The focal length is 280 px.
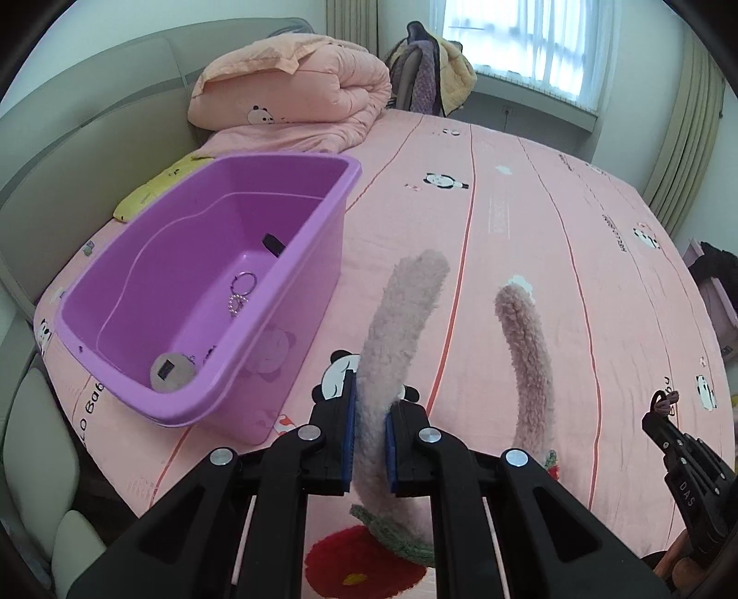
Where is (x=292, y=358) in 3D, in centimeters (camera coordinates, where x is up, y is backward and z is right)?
(-5.5, -29.7, -8.5)

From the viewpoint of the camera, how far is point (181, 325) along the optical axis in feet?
1.177

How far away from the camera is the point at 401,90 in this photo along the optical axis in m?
1.214

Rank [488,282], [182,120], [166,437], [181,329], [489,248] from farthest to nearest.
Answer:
[182,120] > [489,248] > [488,282] > [181,329] > [166,437]

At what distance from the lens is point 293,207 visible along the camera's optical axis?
0.405 metres

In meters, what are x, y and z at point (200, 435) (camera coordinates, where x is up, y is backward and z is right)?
(-0.152, -0.269, -0.202)

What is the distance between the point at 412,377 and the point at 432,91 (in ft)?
5.157

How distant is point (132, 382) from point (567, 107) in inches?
108.65

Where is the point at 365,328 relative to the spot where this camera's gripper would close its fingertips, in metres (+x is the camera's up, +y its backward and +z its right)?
(0.007, -0.250, -0.006)

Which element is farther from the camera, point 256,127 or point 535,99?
point 535,99

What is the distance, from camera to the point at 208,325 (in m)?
0.376

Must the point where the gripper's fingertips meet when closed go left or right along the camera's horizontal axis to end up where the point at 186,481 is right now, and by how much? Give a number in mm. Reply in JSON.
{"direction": "left", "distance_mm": 46}

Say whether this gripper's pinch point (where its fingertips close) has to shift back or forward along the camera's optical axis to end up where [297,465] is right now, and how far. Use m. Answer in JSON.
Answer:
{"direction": "back", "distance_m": 0.067}

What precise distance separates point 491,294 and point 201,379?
16.36 inches

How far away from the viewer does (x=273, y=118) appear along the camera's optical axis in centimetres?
72.0

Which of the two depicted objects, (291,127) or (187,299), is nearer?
(187,299)

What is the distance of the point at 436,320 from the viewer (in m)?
0.392

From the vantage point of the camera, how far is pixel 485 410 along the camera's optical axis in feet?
0.993

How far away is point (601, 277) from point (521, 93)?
210.1 cm

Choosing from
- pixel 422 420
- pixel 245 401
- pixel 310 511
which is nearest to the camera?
pixel 422 420

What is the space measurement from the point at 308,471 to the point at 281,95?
36.56 inches

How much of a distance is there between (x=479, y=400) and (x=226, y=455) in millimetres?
309

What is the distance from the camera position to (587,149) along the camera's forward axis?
1.601 meters

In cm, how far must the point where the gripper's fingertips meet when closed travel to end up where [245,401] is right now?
13.0

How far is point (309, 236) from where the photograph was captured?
0.709 feet

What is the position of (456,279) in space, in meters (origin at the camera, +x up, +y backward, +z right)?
(0.047, -0.447, 0.141)

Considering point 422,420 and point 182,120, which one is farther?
point 182,120
